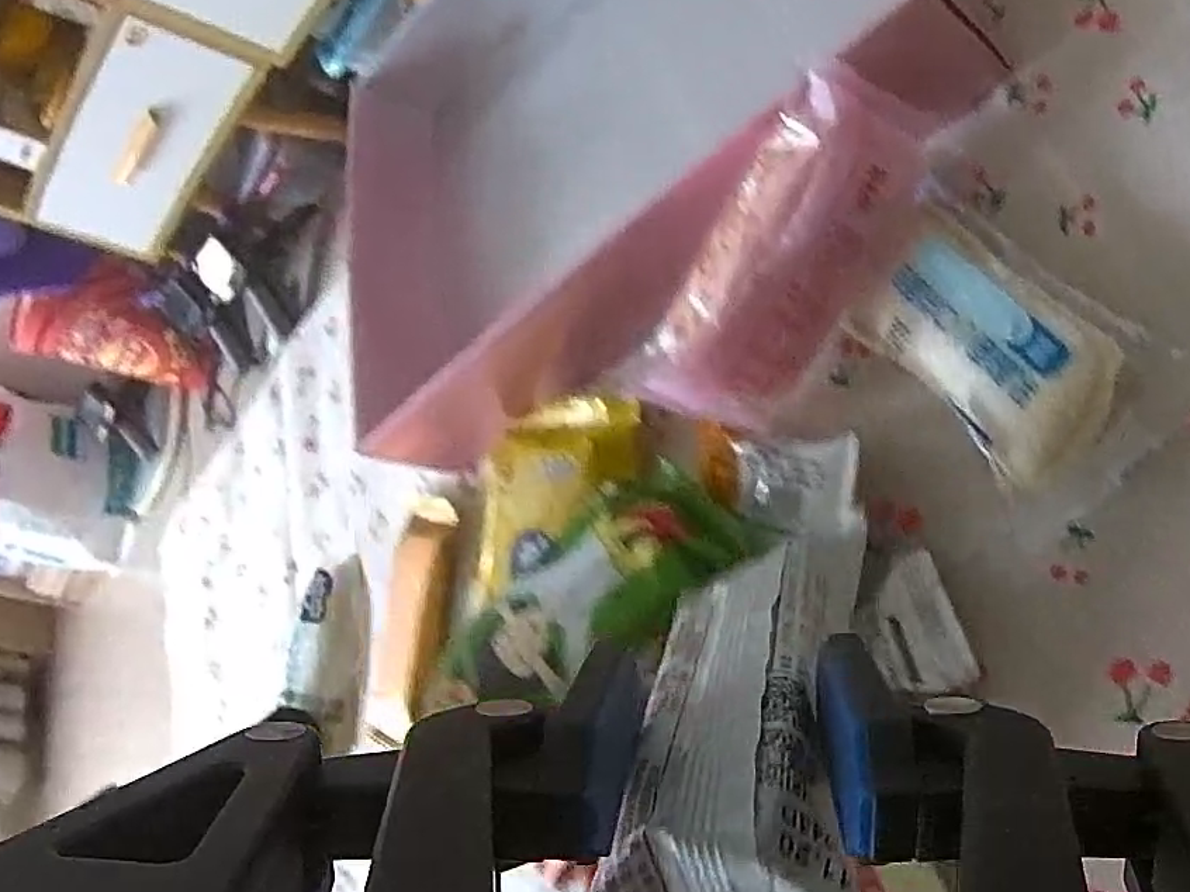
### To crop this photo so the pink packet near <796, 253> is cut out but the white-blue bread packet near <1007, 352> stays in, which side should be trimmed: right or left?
left

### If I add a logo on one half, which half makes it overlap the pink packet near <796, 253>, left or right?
right

